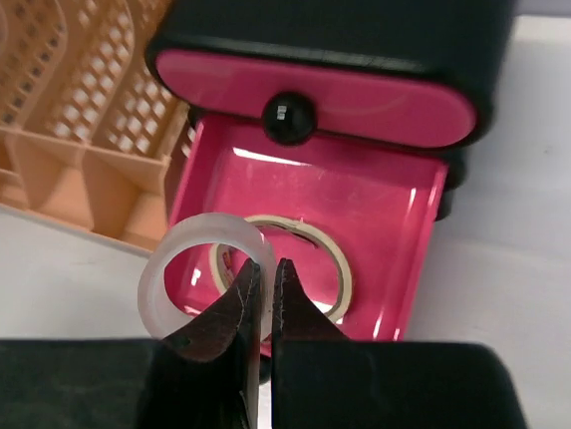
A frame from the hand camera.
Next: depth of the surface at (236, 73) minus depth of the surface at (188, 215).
-8 centimetres.
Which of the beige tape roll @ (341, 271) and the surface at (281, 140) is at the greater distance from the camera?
The beige tape roll @ (341, 271).
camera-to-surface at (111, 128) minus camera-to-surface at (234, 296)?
24 centimetres.
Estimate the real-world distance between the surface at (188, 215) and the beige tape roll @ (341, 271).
12 centimetres.
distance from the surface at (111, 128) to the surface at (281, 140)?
21 centimetres.
